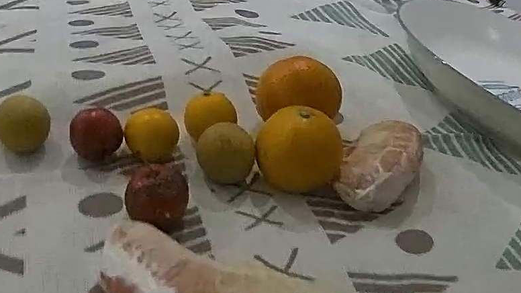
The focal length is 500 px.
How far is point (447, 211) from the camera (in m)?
0.212
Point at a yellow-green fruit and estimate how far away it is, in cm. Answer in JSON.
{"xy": [22, 119], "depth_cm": 21.2}
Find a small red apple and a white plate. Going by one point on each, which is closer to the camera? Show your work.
Small red apple: at (97, 135), depth ~ 21.1 cm
White plate: at (515, 77), depth ~ 33.0 cm
Depths: 21.1 < 33.0
Answer: small red apple
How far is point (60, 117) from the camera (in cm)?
23.7
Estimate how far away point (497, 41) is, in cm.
34.7
